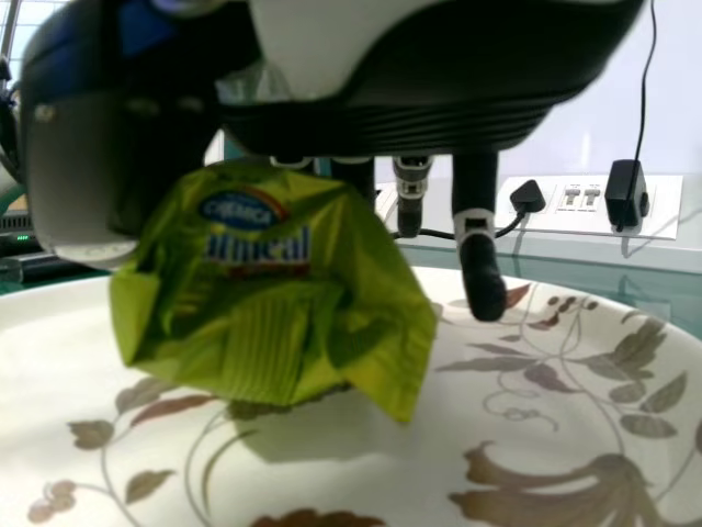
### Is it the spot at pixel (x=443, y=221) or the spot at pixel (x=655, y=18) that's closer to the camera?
spot at pixel (x=655, y=18)

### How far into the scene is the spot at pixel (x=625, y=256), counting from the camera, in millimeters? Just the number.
365

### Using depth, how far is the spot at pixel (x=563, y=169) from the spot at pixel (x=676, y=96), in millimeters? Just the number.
161

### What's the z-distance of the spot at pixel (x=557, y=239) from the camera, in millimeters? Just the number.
411

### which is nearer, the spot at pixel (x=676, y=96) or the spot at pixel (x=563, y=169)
spot at pixel (x=676, y=96)

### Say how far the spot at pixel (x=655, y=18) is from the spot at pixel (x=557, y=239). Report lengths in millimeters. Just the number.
295

